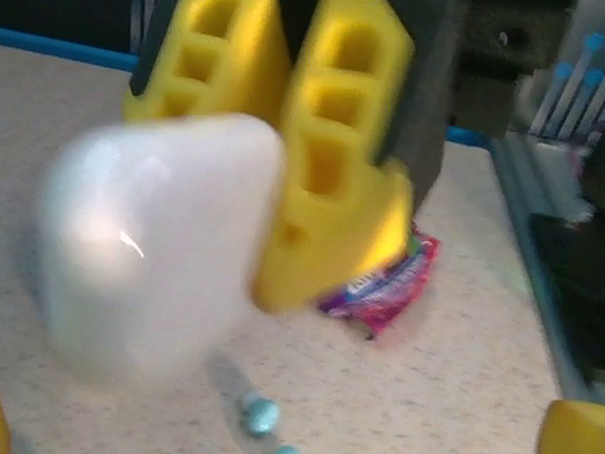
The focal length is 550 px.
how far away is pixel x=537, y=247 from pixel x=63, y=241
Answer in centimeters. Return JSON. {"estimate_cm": 50.0}
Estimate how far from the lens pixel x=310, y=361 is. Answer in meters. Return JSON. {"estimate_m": 0.358}
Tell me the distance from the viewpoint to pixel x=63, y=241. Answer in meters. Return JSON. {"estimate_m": 0.074}
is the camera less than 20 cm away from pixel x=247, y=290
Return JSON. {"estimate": true}
